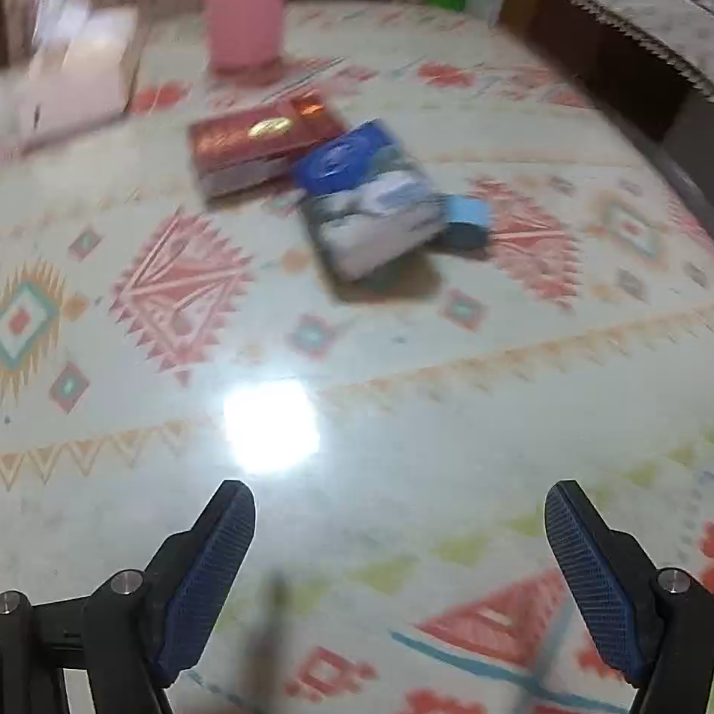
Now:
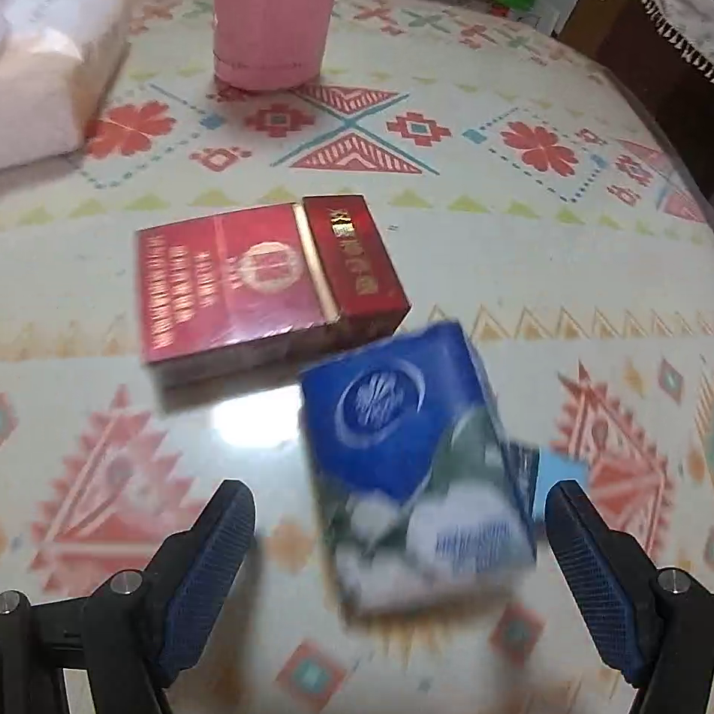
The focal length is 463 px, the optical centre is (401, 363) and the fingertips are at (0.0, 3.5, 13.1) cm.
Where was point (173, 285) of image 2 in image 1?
[215, 139]
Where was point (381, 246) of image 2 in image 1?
[337, 113]
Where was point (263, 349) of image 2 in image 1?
[274, 162]
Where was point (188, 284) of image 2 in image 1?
[224, 138]
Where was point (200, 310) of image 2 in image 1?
[233, 147]
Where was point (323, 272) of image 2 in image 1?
[305, 125]
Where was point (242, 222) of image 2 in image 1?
[250, 114]
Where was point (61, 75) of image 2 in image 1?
[114, 59]
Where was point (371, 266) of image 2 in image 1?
[332, 120]
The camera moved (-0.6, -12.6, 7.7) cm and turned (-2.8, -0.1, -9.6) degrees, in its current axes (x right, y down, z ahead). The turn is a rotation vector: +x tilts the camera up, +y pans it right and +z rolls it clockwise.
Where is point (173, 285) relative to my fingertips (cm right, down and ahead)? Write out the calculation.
Same point in image 1: (215, 139)
Lens distortion: too large to triangulate
Depth by eye ≈ 13.9 cm
Right of the camera ≈ -7.6 cm
Down from the camera ≈ -2.6 cm
Offset = (right, down, depth) - fingertips = (-7.6, -2.6, 13.9) - (0.0, 3.5, 13.1) = (-7.6, -6.1, 0.8) cm
If I closed now, would that point be between the fingertips? no
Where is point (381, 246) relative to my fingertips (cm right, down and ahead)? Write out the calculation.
Same point in image 1: (337, 113)
Lens distortion: too large to triangulate
Depth by eye ≈ 16.5 cm
Right of the camera = (x - centre x) · depth / focal length = (381 - 401) · 16.5 / 463 = -0.7 cm
Down from the camera = (y - centre y) · depth / focal length = (246 - 363) · 16.5 / 463 = -4.2 cm
Offset = (right, down, depth) - fingertips = (-0.7, -4.2, 16.5) - (0.0, 3.5, 13.1) = (-0.7, -7.7, 3.4) cm
If I closed now, would that point be between the fingertips? no
